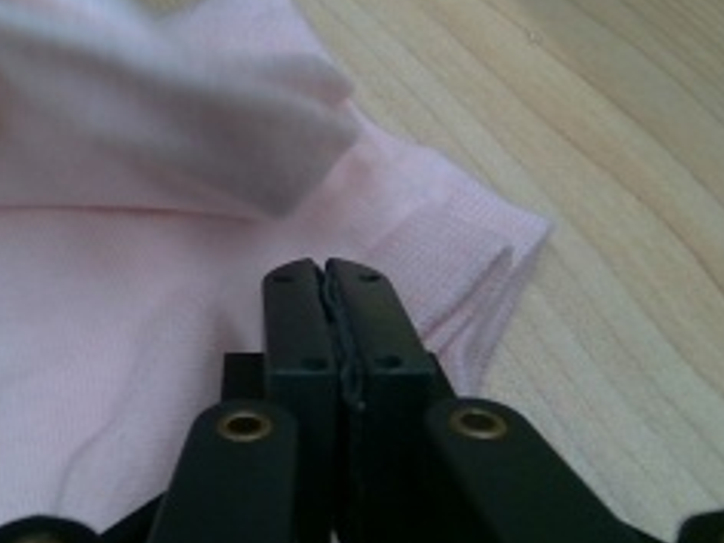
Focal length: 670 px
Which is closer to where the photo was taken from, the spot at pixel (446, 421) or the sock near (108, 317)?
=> the spot at pixel (446, 421)
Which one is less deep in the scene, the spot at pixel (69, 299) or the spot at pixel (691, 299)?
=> the spot at pixel (69, 299)
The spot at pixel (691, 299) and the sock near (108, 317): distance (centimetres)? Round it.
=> ~11 cm
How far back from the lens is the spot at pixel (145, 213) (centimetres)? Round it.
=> ~11 cm
